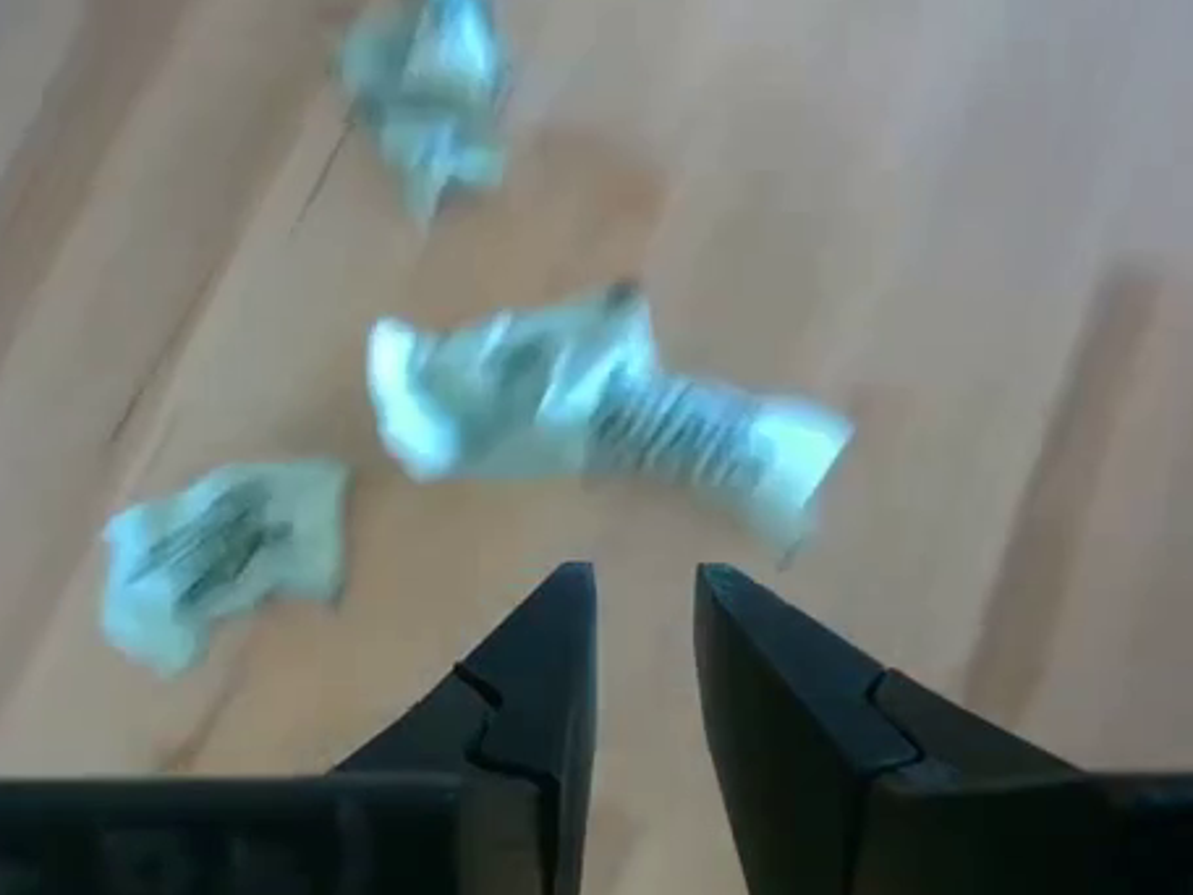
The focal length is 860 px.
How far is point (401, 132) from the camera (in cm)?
18.6
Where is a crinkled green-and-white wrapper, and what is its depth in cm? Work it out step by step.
Position in the image: (228, 545)
Opposite edges: (103, 611), (341, 509)
Size in pixels = √((341 - 103)² + (611 - 509)²) = 259 px
Real size ≈ 4.9 cm
Depth = focal length · real size / size in pixels = 860 · 4.9 / 259 = 16.3 cm
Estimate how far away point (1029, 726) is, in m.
0.15
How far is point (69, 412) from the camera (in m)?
0.19
